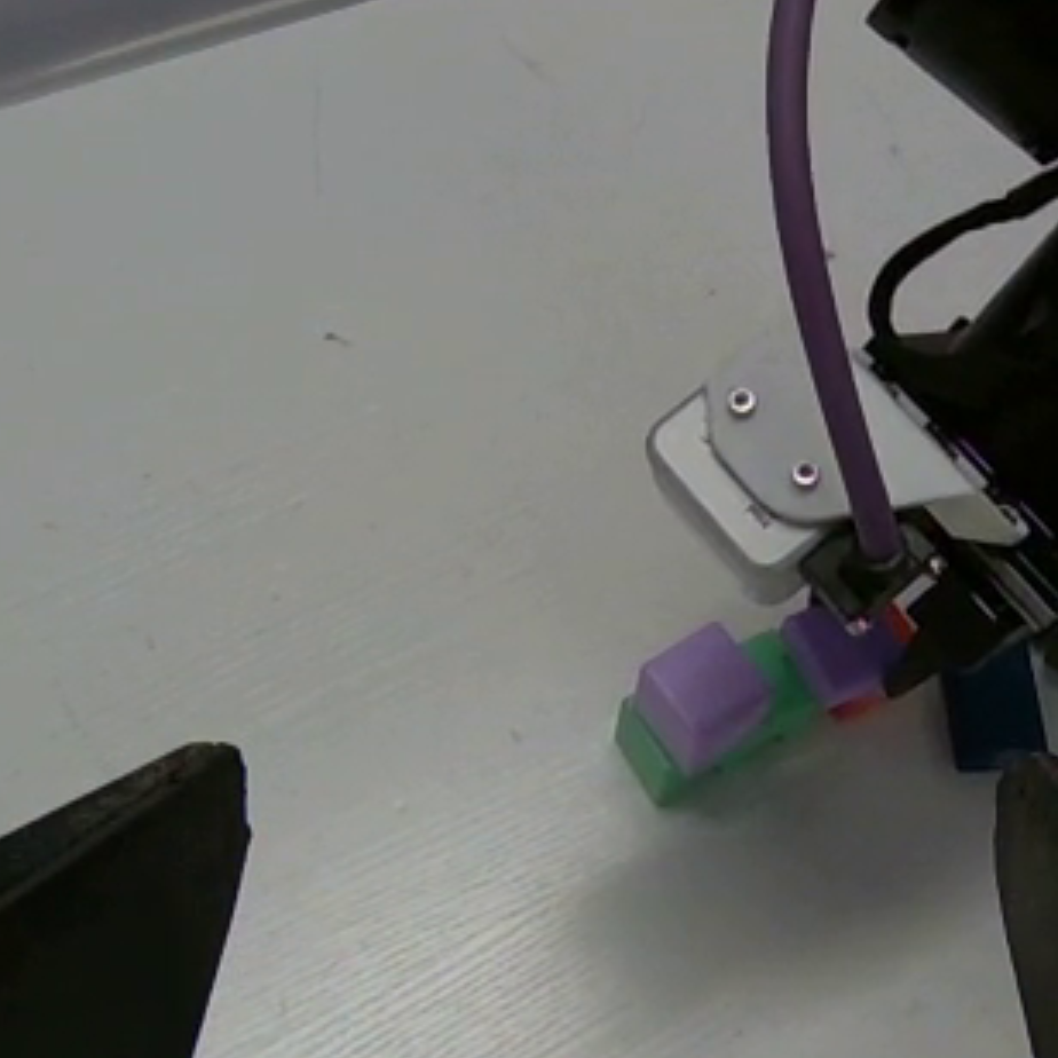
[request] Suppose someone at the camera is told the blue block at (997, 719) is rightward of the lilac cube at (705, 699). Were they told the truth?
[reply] yes
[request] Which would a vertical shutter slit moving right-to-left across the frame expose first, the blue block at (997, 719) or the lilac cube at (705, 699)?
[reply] the blue block
